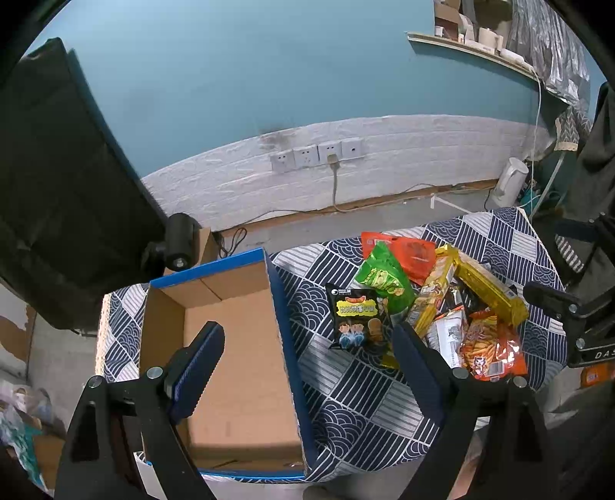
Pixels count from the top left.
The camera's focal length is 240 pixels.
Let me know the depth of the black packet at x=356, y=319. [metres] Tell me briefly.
The depth of the black packet at x=356, y=319 is 0.342 m.
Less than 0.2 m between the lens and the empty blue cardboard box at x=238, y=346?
no
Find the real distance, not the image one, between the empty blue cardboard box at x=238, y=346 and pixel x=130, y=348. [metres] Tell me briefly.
From the empty blue cardboard box at x=238, y=346 to pixel x=130, y=348 it is 0.285 m.
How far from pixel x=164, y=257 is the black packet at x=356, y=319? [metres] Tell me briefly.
The estimated distance from pixel x=164, y=257 to the black packet at x=356, y=319 is 0.735 m.
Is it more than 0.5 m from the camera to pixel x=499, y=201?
yes
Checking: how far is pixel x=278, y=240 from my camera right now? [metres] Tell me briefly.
The camera is separated from pixel x=278, y=240 by 0.983 m.
